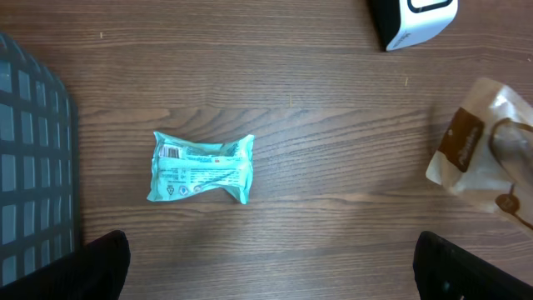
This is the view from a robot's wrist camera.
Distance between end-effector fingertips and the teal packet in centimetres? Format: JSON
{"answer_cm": 24.0}
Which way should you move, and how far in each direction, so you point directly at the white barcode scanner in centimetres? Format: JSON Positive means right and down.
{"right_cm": 18.6, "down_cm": -7.1}
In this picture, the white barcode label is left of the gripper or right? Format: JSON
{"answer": "left"}
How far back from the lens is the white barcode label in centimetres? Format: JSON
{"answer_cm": 32.2}
